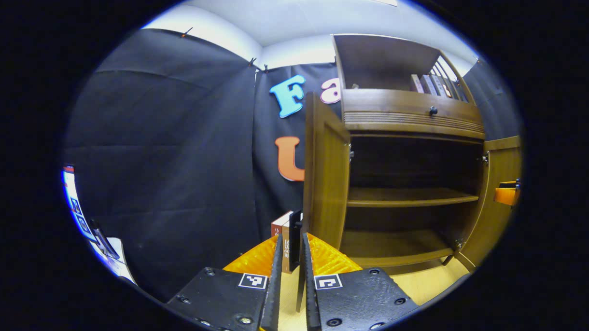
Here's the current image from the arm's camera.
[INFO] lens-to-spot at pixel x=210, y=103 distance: 65.4 centimeters.
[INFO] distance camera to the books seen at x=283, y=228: 45.3 centimeters.
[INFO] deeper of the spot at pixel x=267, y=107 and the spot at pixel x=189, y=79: The spot at pixel x=267, y=107.
